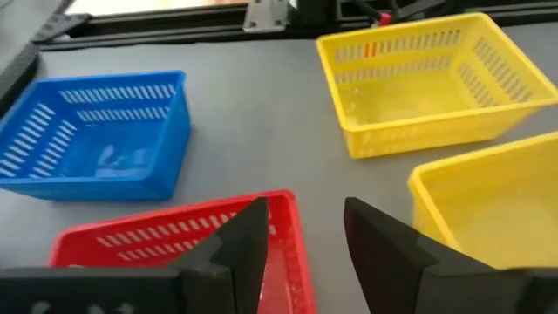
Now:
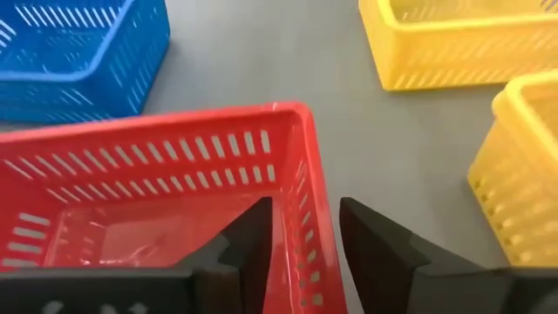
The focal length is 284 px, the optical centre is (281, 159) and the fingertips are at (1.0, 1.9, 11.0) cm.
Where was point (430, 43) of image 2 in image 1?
[374, 133]
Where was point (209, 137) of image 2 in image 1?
[219, 215]
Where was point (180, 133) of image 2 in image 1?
[201, 214]
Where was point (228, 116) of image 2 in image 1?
[235, 202]
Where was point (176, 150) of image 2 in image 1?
[198, 224]
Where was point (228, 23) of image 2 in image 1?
[234, 108]
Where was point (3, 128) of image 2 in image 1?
[82, 204]
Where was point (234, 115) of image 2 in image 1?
[240, 201]
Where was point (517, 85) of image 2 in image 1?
[418, 172]
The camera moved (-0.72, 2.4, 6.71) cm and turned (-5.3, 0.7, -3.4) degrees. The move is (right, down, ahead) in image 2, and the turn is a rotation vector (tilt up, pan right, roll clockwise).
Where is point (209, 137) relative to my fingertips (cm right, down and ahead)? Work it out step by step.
Match in image 1: (219, 215)
Lens distortion: small
Corrected for the turn = (219, 215) rotated by (5.3, -0.7, 3.4) degrees = (214, 184)
Parallax in y = 184 − 137 = 47 px
Pixels from centre = 184 − 159 = 25 px
Depth = (focal length × move down − pixels from centre × move ahead) ÷ parallax = (284 × 2.4 − 25 × 6.71) ÷ 47 = (681.6 − 167.75) ÷ 47 = 513.85 ÷ 47 = 10.9 cm
Right of the camera = (x − centre x) × depth ÷ focal length = (209 − 281) × 10.9 ÷ 284 = -2.8 cm
Down from the camera = (y − centre y) × depth ÷ focal length = (137 − 159) × 10.9 ÷ 284 = -0.8 cm
Offset = (right, down, depth) − fingertips = (-2.8, -0.8, 10.9) − (1.0, 1.9, 11.0) = (-3.8, -2.7, -0.1) cm
Between the fingers? no
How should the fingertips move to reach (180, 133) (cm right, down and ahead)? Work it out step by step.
Match in image 1: (201, 214)
Lens distortion: small
Corrected for the turn = (201, 214) rotated by (5.3, -0.7, 3.4) degrees = (196, 182)
Parallax in y = 182 − 133 = 49 px
Pixels from centre = 182 − 159 = 23 px
Depth = (focal length × move down − pixels from centre × move ahead) ÷ parallax = (284 × 2.4 − 23 × 6.71) ÷ 49 = (681.6 − 154.33) ÷ 49 = 527.27 ÷ 49 = 10.8 cm
Right of the camera = (x − centre x) × depth ÷ focal length = (180 − 281) × 10.8 ÷ 284 = -3.8 cm
Down from the camera = (y − centre y) × depth ÷ focal length = (133 − 159) × 10.8 ÷ 284 = -1.0 cm
Offset = (right, down, depth) − fingertips = (-3.8, -1.0, 10.8) − (1.0, 1.9, 11.0) = (-4.8, -2.9, -0.2) cm
Between the fingers? no
